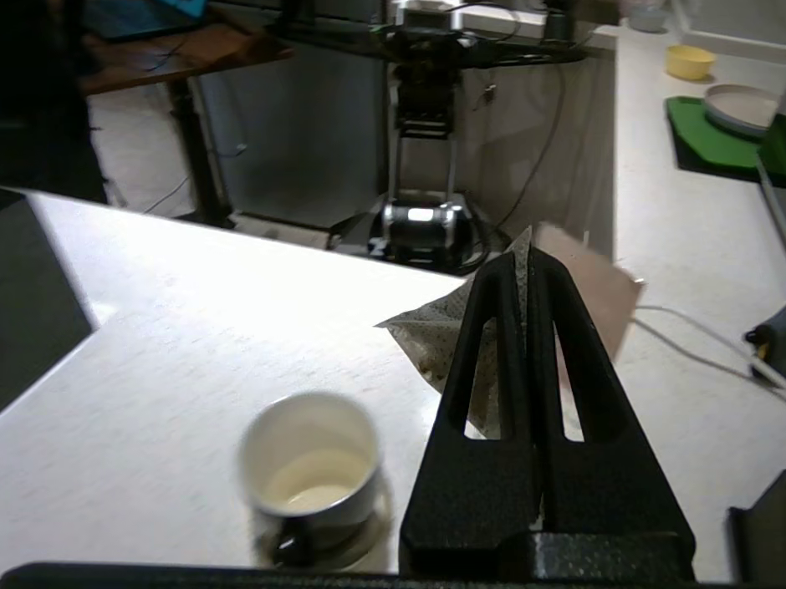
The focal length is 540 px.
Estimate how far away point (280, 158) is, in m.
1.55
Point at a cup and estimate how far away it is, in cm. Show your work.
Pixel: (309, 458)
Endpoints: (290, 397), (336, 549)
Span in the image = √((336 − 290)² + (549 − 397)²) = 159 px
Actual span ≈ 10.3 cm
Depth = focal length × actual span / span in the image = 540 × 10.3 / 159 = 35.0 cm
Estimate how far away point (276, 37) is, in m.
1.20
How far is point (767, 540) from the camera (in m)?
0.35
